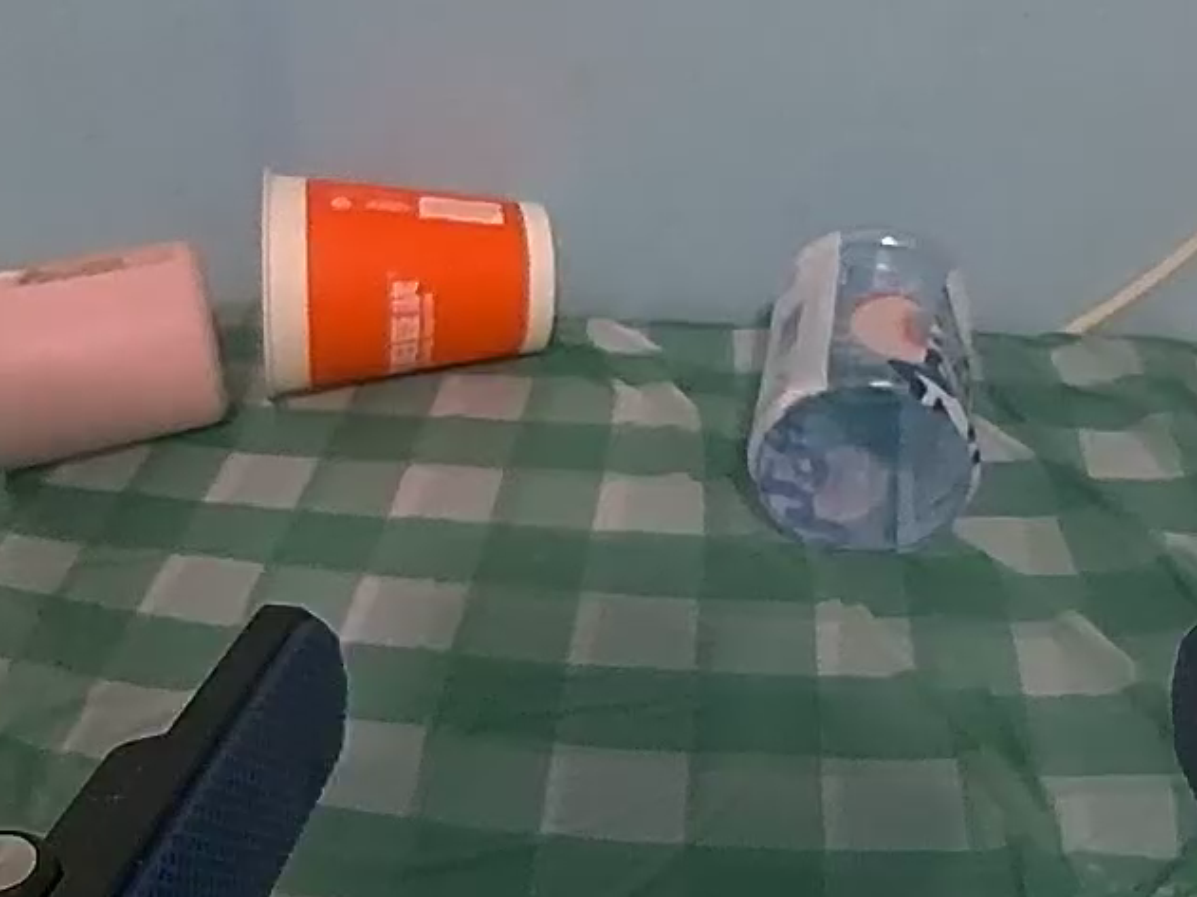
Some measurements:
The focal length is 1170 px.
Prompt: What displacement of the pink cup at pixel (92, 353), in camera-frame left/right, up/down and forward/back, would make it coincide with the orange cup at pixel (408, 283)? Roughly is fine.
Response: right by 0.11 metres, up by 0.03 metres and forward by 0.05 metres

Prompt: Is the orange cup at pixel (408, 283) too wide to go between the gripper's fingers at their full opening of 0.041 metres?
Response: yes

